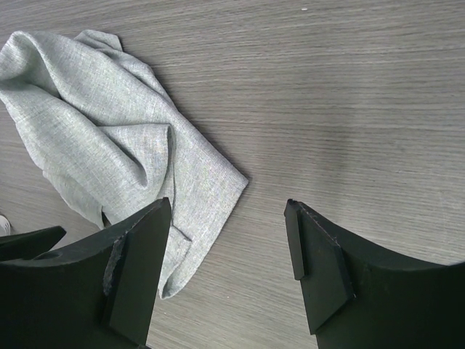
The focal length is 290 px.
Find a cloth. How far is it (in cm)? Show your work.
Location: (104, 131)
Edges: (18, 31), (208, 251)
Span in the image = sqrt((208 - 18)^2 + (251 - 31)^2) = 291 px
True span: about 26.8 cm
Depth = focal length * true span / span in the image = 290 * 26.8 / 291 = 26.7 cm
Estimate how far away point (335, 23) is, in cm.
21.0
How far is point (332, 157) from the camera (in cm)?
22.4
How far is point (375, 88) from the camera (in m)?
0.204
